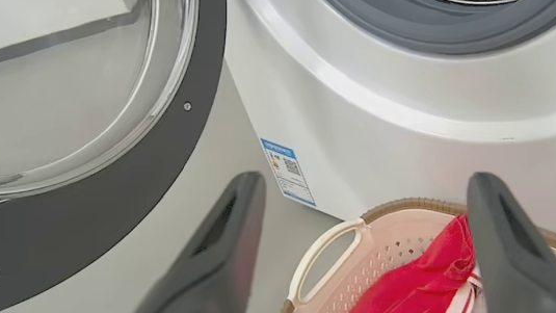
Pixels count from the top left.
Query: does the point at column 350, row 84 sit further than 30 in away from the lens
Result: No.
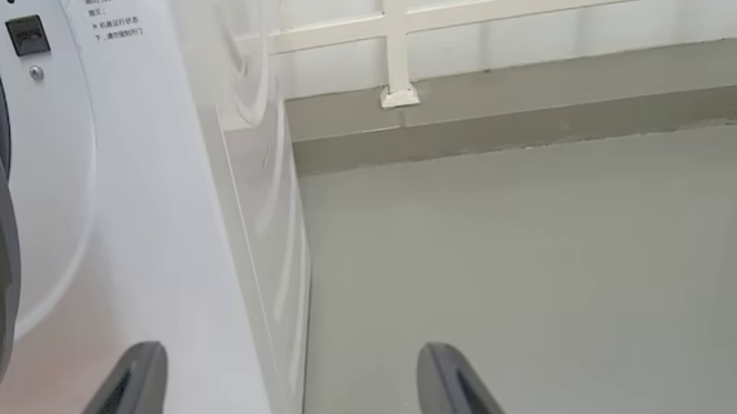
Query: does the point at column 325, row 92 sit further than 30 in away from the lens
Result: Yes.
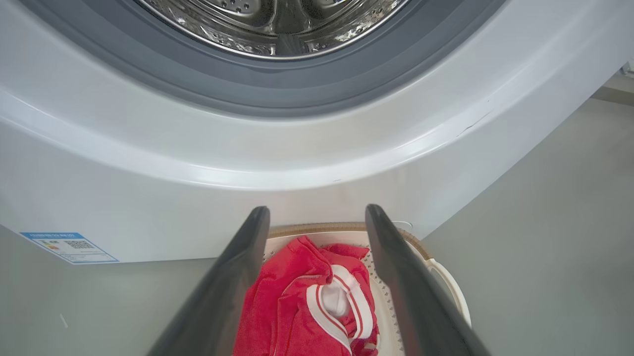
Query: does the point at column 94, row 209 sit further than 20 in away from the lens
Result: No.
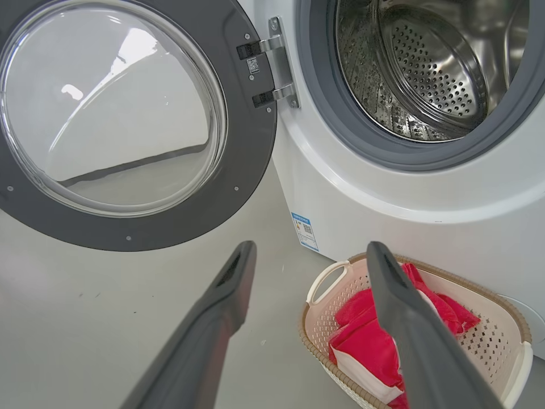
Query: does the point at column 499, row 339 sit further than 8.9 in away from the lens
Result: Yes.
